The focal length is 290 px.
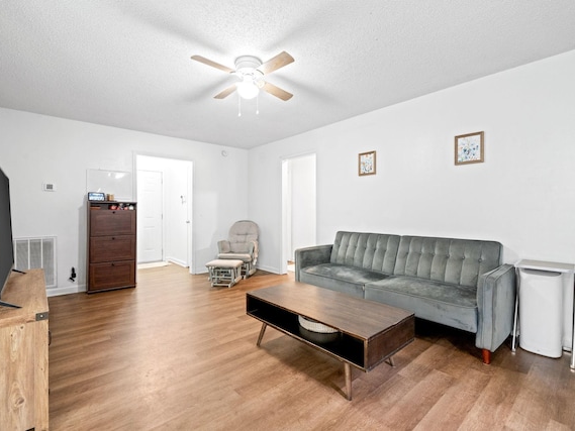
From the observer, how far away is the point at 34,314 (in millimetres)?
1406

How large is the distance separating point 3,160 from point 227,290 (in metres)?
3.32

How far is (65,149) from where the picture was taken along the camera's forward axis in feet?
13.2

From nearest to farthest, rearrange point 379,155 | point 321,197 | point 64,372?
point 64,372
point 379,155
point 321,197

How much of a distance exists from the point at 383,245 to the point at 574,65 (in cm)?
228

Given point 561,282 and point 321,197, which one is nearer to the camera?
point 561,282

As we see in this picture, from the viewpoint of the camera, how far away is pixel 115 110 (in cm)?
366

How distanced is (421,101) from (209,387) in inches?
138

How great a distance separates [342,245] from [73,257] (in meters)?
3.85

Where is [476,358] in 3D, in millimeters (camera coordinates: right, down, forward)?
(1492, 1134, 2275)

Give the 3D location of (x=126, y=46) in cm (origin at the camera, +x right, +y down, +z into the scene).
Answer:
(-127, -134, 225)

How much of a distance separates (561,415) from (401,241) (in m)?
1.89

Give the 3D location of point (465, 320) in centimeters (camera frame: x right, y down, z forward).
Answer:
(139, 82, 225)

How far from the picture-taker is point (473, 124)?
2.93m

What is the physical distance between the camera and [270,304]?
7.71 feet

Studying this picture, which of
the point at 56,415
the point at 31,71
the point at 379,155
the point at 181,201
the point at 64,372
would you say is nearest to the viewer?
the point at 56,415

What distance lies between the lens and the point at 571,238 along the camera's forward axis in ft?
7.88

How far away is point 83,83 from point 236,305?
2.91m

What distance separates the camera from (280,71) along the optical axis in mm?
2660

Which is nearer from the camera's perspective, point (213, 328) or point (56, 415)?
point (56, 415)

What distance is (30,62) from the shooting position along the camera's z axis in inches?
97.4

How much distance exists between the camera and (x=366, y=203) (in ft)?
12.8

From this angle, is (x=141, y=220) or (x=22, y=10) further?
(x=141, y=220)
